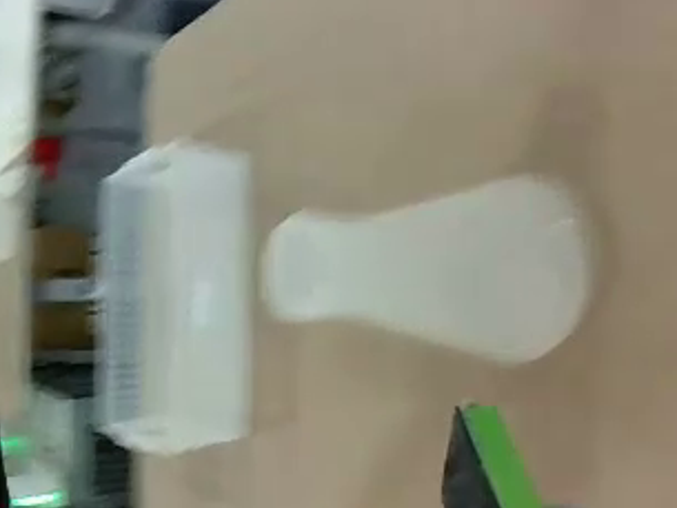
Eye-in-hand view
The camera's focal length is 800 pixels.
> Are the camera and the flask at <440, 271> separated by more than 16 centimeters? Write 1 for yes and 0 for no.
1
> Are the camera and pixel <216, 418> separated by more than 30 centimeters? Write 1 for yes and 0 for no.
1
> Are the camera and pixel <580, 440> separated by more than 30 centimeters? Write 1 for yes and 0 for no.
1
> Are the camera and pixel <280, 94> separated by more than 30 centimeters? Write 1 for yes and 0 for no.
1
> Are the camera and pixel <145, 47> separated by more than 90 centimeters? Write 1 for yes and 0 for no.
1
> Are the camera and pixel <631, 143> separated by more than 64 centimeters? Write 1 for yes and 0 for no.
0
